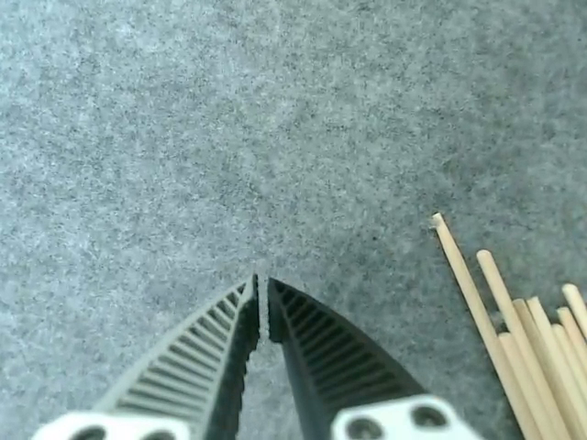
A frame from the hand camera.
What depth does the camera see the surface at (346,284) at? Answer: Looks like 7.1 in.
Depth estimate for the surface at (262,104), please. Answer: I'd estimate 7.4 in.
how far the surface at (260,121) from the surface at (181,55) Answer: I'd say 1.9 in.
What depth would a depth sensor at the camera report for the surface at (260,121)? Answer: 7.4 in or so.
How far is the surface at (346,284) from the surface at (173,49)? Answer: It comes to 5.2 in.
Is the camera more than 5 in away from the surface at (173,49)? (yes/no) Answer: Yes.
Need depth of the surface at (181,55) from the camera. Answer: Around 7.5 in.
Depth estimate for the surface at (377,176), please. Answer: Around 7.3 in.
